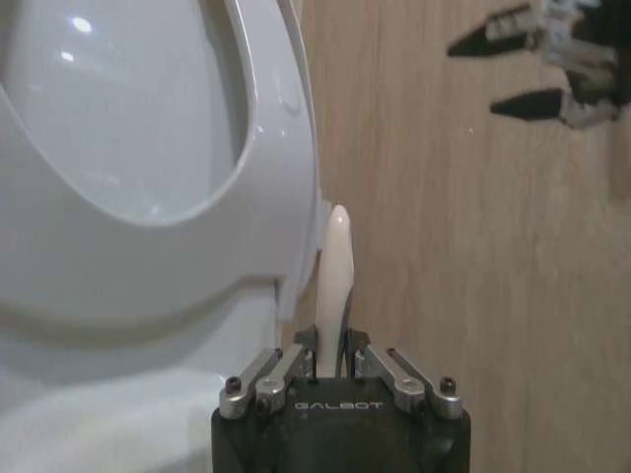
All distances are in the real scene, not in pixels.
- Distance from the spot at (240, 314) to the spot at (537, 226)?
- 45.8 centimeters.
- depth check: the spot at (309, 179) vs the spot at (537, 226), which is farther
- The spot at (537, 226).
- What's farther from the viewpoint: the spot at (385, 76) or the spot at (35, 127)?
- The spot at (385, 76).
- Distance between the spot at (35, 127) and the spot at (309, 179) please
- 24.8 centimeters.
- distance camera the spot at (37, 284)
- 21.1 centimeters.
